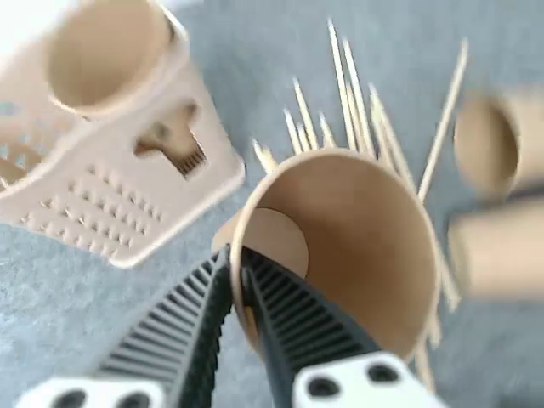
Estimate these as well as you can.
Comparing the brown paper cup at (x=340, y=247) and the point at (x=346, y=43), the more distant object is the point at (x=346, y=43).
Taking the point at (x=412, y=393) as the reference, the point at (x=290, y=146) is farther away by ten inches.
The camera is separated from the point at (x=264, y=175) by thirteen inches.
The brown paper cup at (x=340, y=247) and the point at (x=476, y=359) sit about six inches from each other.
